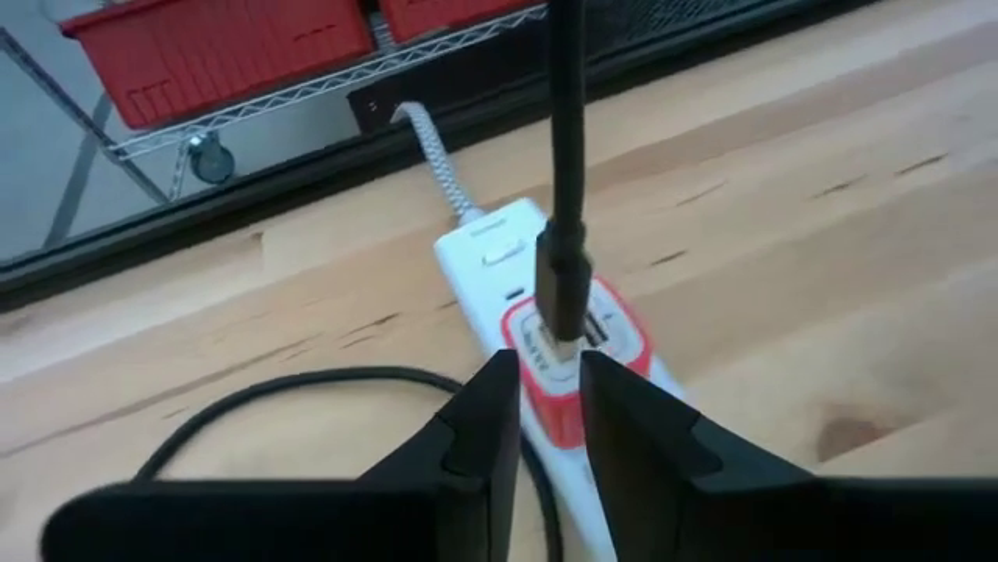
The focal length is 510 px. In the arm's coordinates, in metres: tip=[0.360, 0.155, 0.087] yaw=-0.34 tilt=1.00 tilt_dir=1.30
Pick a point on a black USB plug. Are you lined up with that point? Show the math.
Black USB plug: at (562, 281)
Where the gripper would land if lowered straight down: (551, 400)
Offset right in the picture: about 0.004 m
Offset up in the picture: about 0.016 m
Picture right, in the arm's axes = (cos(yaw), sin(yaw)) = (cos(-0.34), sin(-0.34)) = (0.943, -0.333)
Picture up, in the arm's axes = (-sin(yaw), cos(yaw)) = (0.333, 0.943)
Move = offset right * picture right + offset up * picture up = 0.004 * (0.943, -0.333) + 0.016 * (0.333, 0.943) = (0.009, 0.014) m
Goal = tip + move = (0.360, 0.155) + (0.009, 0.014) = (0.369, 0.169) m
Length of the move = sqrt(0.009^2 + 0.014^2) = 0.017 m
Lined up (within 0.02 m)? 0.017 < 0.02, so yes
